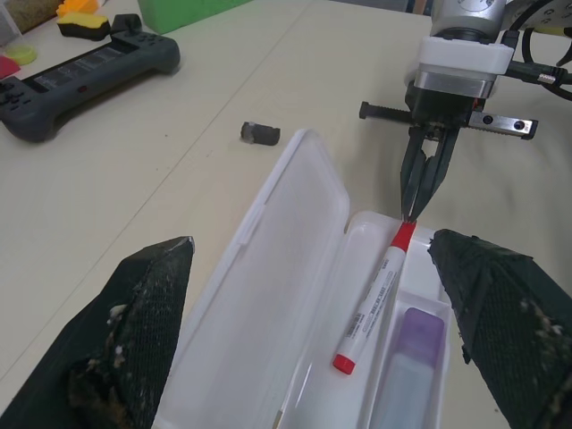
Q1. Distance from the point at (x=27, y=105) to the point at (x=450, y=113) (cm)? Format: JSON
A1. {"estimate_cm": 40.1}

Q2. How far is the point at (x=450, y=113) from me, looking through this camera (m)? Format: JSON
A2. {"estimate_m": 0.238}

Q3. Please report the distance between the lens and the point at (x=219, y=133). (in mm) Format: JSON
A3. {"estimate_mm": 383}

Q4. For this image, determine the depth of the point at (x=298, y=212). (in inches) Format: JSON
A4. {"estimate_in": 9.5}

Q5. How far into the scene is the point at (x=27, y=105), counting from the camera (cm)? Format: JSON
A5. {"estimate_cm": 35.9}

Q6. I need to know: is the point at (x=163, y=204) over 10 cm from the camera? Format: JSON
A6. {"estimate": true}

